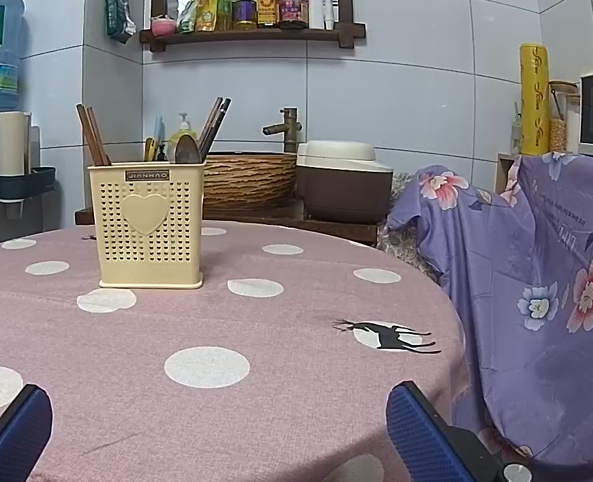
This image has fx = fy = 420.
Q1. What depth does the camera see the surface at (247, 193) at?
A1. About 1048 millimeters.

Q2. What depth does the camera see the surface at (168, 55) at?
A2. About 1364 millimeters.

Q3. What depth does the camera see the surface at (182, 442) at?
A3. About 236 millimeters.

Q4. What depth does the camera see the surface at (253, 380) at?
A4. About 320 millimeters.

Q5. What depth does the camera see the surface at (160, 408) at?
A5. About 269 millimeters.

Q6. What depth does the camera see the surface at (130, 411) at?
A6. About 260 millimeters.

